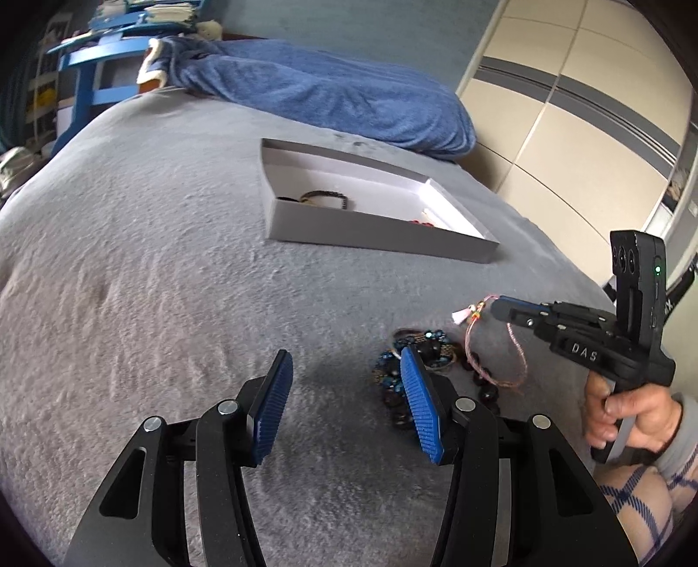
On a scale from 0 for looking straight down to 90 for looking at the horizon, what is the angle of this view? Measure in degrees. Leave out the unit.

52

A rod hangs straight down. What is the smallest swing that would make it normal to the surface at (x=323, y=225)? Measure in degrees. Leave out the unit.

87

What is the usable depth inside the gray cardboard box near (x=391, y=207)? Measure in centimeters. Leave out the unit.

3.4

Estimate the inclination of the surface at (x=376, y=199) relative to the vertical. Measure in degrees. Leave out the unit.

88

